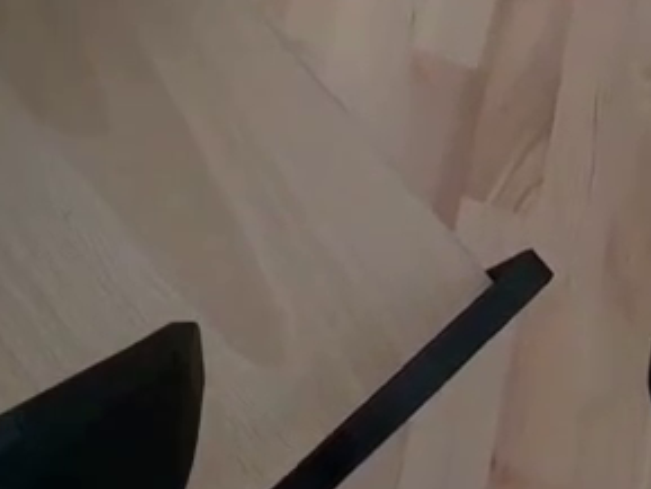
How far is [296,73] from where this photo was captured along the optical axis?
0.246 m

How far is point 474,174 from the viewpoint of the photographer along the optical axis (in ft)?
1.348

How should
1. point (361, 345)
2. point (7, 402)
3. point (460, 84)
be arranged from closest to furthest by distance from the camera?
point (7, 402)
point (361, 345)
point (460, 84)

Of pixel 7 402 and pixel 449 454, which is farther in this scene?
pixel 449 454

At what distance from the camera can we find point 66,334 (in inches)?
8.43

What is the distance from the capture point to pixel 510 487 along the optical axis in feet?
1.237

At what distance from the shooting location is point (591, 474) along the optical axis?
1.269 ft

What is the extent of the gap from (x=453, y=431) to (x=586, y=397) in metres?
0.081

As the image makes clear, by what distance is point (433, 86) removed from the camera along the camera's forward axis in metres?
0.418

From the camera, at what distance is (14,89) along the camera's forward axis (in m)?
0.227

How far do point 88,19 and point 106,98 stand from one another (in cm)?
2.7

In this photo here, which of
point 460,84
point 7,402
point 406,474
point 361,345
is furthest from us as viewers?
point 460,84

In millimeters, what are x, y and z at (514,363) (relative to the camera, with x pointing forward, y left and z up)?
(392, -103, -65)

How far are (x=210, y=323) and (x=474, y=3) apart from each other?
0.981 ft

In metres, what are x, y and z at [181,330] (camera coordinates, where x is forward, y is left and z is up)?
(0.104, 0.020, -0.012)

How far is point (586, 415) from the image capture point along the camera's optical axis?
15.51 inches

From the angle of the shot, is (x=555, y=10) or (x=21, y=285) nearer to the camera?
(x=21, y=285)

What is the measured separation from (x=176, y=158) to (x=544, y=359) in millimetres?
251

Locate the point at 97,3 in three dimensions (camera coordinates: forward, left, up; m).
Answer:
(0.238, 0.072, 0.077)

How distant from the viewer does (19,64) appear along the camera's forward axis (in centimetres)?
22.9

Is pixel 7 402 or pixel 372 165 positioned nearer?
pixel 7 402

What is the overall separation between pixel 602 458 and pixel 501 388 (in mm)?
70
